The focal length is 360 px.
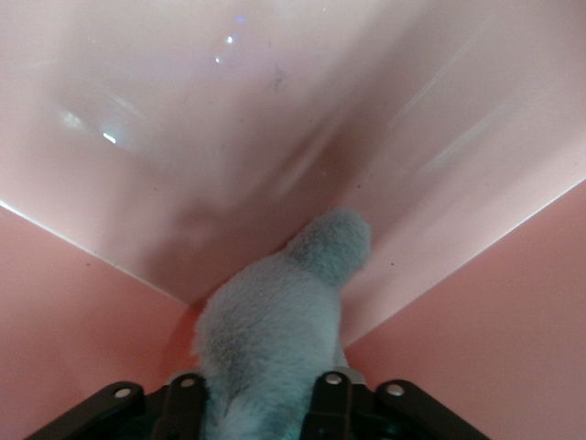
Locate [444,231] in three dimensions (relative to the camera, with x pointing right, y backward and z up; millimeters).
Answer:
(74, -175, -5)

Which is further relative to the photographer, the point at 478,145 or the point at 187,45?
the point at 478,145

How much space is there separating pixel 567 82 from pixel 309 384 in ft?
0.493

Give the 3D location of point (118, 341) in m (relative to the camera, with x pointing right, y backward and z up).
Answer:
(-0.077, -0.153, -0.052)

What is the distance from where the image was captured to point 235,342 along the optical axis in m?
0.123

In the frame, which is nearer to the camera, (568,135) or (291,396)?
(291,396)

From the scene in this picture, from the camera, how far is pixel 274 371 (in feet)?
0.370

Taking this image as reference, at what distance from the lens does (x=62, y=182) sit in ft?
0.475

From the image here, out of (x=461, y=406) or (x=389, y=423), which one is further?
(x=461, y=406)

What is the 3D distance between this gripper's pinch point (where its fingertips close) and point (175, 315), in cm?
5.5

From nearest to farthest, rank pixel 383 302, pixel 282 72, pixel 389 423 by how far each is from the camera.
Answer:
1. pixel 389 423
2. pixel 282 72
3. pixel 383 302

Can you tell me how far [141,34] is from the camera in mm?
118

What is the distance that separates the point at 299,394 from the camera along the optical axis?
0.111 m

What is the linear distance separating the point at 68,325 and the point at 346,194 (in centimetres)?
12.8

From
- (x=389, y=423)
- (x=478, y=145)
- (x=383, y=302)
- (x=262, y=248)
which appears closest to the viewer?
(x=389, y=423)

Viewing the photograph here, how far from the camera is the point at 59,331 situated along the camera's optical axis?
0.138m

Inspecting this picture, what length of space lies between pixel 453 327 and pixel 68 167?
19.5 centimetres

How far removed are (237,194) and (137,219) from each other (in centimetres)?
4.6

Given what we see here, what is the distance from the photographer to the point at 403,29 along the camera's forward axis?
0.123 m

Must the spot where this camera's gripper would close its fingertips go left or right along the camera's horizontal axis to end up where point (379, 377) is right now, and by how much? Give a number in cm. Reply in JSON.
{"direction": "right", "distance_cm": 5.8}

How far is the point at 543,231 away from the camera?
17.4 centimetres

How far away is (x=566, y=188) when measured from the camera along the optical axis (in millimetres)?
167

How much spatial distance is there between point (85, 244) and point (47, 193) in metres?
0.028

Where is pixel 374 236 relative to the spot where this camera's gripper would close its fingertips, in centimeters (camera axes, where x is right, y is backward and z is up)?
(5.0, -0.9, 5.2)

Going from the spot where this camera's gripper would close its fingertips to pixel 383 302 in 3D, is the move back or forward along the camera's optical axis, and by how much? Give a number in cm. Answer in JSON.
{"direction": "forward", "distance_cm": 3.6}

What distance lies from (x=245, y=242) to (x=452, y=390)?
0.397ft

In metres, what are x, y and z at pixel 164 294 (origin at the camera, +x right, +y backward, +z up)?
(-0.068, -0.183, -0.038)
